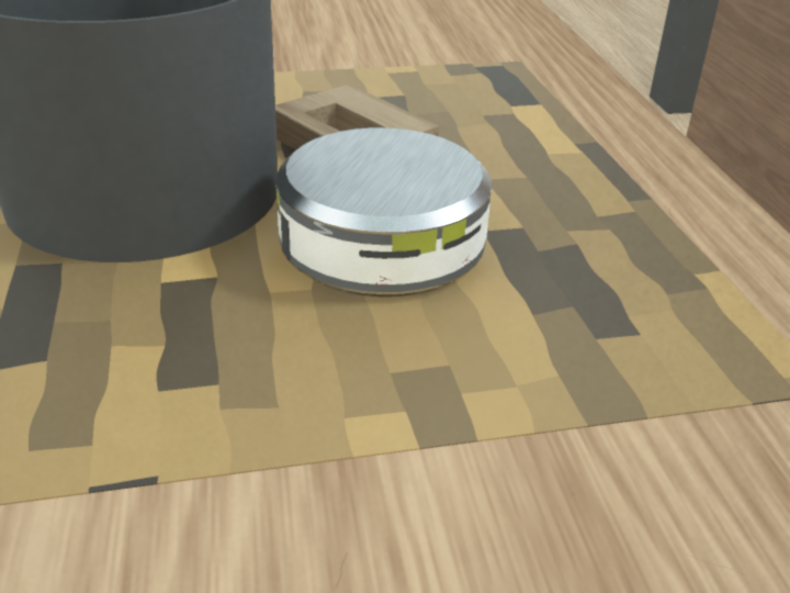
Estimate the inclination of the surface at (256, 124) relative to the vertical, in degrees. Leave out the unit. 1
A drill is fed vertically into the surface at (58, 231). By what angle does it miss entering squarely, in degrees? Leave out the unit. 89
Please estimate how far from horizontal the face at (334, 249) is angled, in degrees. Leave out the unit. 90
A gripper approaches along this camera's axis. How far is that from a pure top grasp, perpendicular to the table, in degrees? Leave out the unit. 55
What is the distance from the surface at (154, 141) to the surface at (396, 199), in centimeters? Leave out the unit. 9.1
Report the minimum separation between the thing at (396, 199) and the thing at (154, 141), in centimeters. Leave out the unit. 1.2
